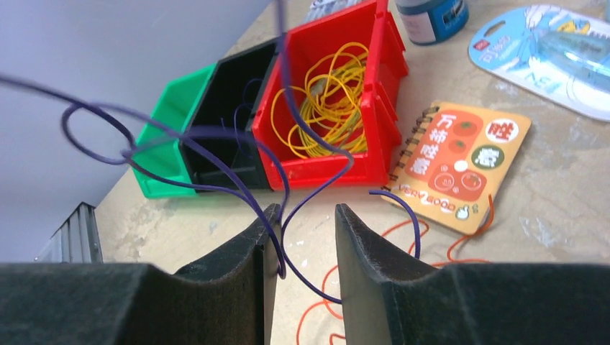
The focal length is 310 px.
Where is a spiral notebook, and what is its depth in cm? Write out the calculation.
Position in the image: (458, 154)
Edge pixels: (413, 137), (501, 180)
Size in the image = sqrt((501 - 413)^2 + (180 - 137)^2) = 98 px
Physical size ≈ 7.9 cm
Depth = focal length * physical size / size in the image = 310 * 7.9 / 98 = 25.0 cm
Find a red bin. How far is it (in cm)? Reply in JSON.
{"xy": [362, 24], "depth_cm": 31.5}
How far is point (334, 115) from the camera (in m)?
0.33
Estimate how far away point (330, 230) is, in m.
0.29
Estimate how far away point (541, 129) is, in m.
0.23
